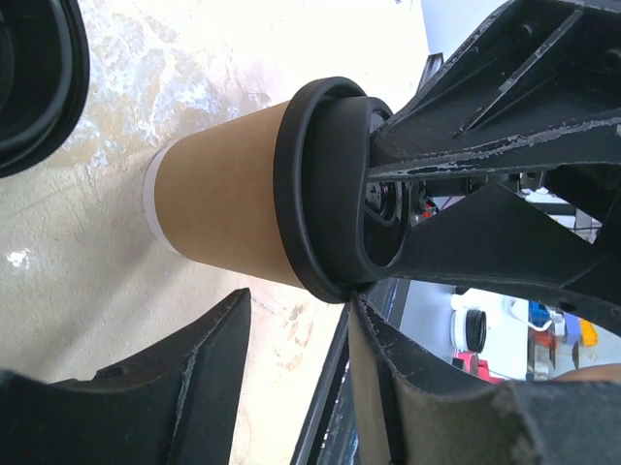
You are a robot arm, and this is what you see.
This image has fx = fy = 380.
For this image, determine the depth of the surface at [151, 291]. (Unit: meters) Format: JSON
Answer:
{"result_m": 0.18}
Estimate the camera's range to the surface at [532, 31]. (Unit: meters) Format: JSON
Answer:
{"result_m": 0.12}
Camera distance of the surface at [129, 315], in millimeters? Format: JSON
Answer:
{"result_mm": 173}
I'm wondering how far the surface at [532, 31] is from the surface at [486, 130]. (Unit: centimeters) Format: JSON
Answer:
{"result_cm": 4}
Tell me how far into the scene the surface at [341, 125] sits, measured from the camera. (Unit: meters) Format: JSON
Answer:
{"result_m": 0.12}
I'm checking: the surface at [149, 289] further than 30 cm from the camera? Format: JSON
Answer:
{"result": false}
